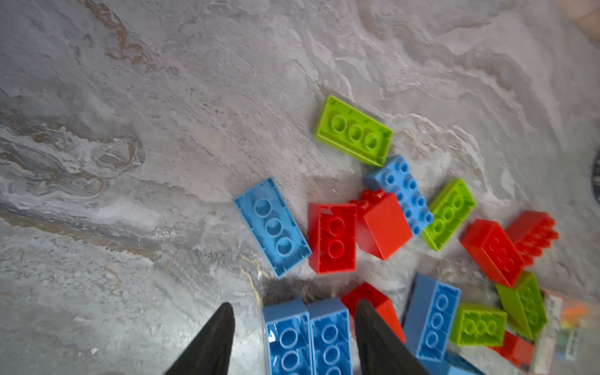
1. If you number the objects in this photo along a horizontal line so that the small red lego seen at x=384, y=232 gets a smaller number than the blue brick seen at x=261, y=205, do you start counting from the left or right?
Right.
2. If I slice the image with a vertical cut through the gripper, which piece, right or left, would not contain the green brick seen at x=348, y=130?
Left.
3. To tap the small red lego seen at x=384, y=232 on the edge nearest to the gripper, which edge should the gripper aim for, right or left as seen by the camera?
Left.
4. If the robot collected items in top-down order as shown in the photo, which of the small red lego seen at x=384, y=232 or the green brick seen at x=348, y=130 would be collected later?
The small red lego.
